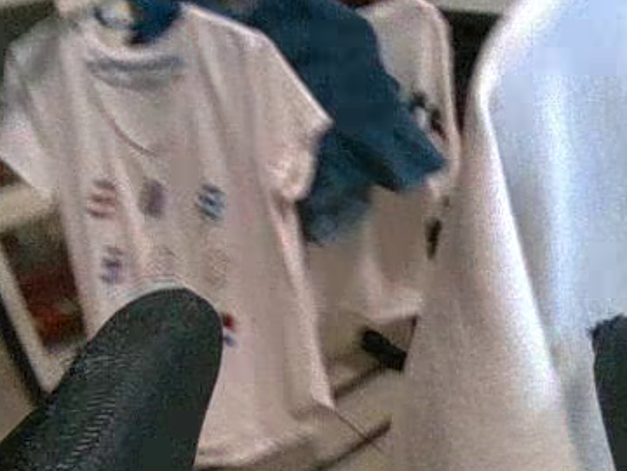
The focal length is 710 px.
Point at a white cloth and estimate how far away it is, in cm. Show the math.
Position in the image: (173, 147)
Edge pixels: (109, 33), (309, 419)
Apparent size = √((309 - 109)² + (419 - 33)²) = 435 px
Real size ≈ 58.7 cm
Depth = focal length × real size / apparent size = 710 × 58.7 / 435 = 95.8 cm
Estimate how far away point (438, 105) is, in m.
1.03
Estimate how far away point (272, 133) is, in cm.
89.0
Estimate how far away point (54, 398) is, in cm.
7.1
